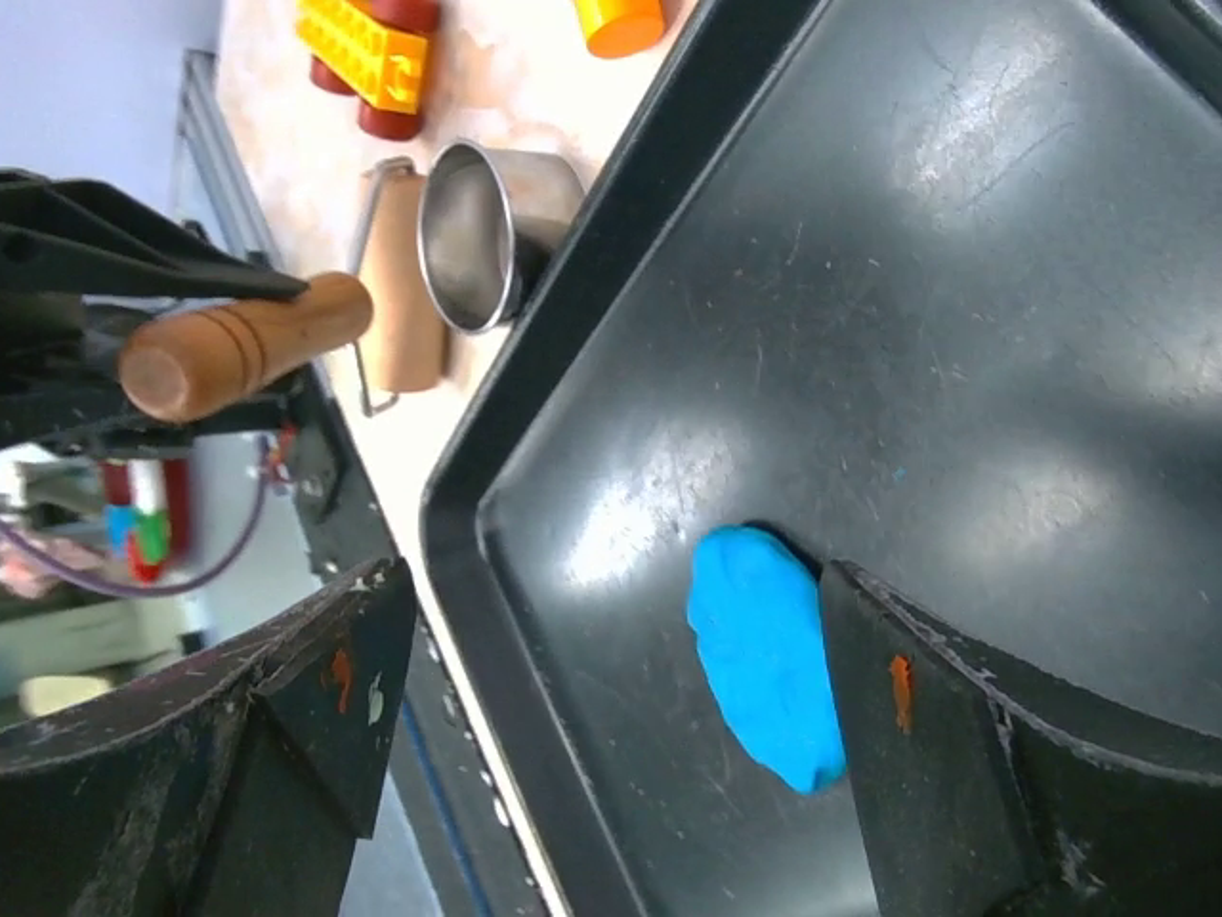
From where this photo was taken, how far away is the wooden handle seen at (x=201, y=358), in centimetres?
22.6 cm.

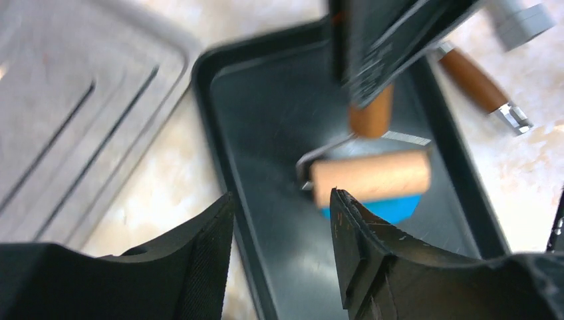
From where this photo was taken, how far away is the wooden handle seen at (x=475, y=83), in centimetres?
29.7 cm.

